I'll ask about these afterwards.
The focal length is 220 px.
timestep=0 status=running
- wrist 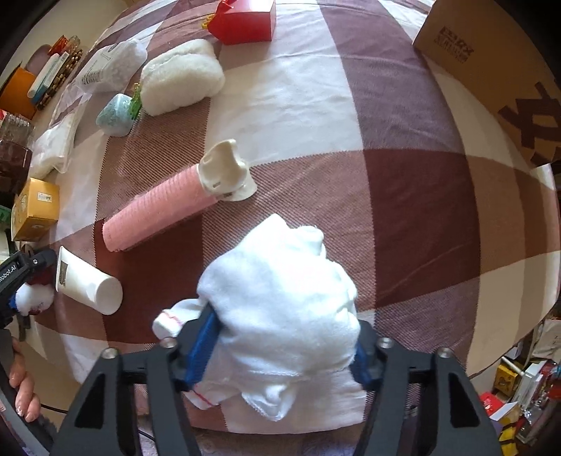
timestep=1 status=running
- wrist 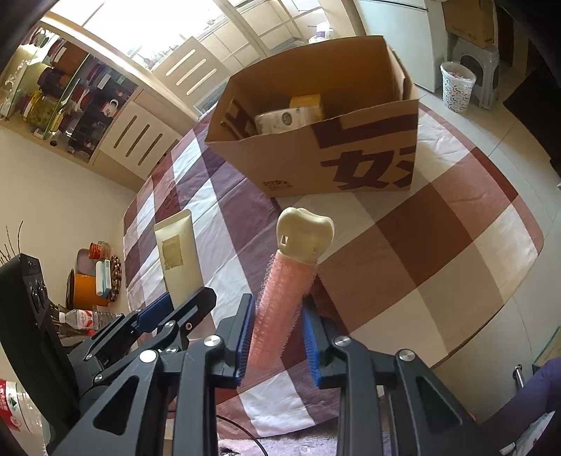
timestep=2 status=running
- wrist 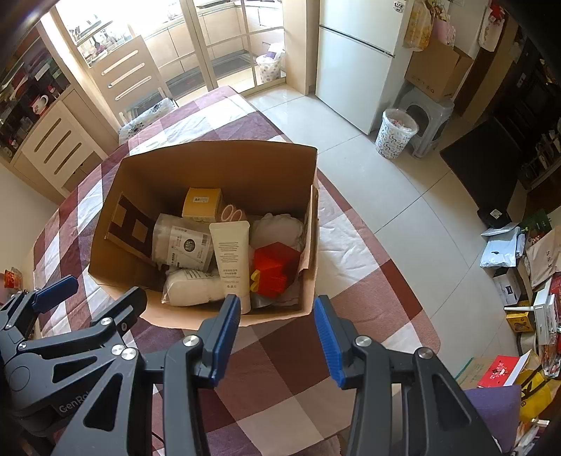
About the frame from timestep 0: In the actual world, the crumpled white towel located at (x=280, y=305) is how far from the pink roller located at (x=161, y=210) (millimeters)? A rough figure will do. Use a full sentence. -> The estimated distance from the pink roller located at (x=161, y=210) to the crumpled white towel located at (x=280, y=305) is 79 millimeters.
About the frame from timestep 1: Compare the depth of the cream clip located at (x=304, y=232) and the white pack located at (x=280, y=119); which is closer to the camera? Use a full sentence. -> The cream clip located at (x=304, y=232) and the white pack located at (x=280, y=119) differ in depth, and the closer of them is the cream clip.
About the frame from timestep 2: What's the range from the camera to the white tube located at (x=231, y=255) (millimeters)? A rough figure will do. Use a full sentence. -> Seen from the camera, the white tube located at (x=231, y=255) lies at a depth of 223 millimeters.
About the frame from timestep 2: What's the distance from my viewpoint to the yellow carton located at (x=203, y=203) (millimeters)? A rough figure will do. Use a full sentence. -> Along the camera's viewing axis, the yellow carton located at (x=203, y=203) is 257 millimeters out.
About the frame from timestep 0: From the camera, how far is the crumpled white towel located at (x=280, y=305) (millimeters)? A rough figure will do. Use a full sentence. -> The crumpled white towel located at (x=280, y=305) lies at roughly 82 millimeters from the camera.
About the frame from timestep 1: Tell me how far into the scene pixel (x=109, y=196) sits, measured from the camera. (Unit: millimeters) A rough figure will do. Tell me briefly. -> Pixel (x=109, y=196) is at a depth of 1047 millimeters.
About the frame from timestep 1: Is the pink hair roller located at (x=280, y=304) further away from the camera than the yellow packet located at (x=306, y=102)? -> Nope
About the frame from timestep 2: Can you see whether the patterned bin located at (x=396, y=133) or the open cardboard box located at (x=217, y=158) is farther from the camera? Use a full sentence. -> Seen from the camera, of the patterned bin located at (x=396, y=133) and the open cardboard box located at (x=217, y=158) the further one is the patterned bin.
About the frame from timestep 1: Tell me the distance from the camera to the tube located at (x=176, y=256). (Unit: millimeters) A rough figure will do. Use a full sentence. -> The tube located at (x=176, y=256) lies at roughly 155 millimeters from the camera.
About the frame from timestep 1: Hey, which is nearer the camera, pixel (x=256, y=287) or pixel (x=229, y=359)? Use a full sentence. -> Of pixel (x=256, y=287) and pixel (x=229, y=359), the lower depth value goes to pixel (x=229, y=359).
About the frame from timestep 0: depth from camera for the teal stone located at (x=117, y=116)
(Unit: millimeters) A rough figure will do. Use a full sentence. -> The teal stone located at (x=117, y=116) is at a depth of 115 millimeters.
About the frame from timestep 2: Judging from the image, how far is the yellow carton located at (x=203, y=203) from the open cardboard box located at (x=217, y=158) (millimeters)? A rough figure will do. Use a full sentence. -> The open cardboard box located at (x=217, y=158) lies at a distance from the yellow carton located at (x=203, y=203) of about 71 millimeters.
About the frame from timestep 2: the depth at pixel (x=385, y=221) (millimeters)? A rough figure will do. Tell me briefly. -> Pixel (x=385, y=221) is at a depth of 1090 millimeters.
